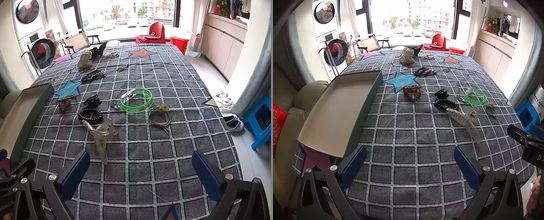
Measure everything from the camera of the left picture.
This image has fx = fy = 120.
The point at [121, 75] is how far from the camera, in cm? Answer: Close to 37.6 centimetres.
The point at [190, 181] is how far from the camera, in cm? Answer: Close to 16.1 centimetres.
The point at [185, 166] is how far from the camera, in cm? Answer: Close to 18.0 centimetres.
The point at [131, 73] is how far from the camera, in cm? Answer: Close to 37.9 centimetres.
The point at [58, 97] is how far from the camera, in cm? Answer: Close to 33.3 centimetres.
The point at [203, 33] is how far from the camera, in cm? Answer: Close to 152.7 centimetres.
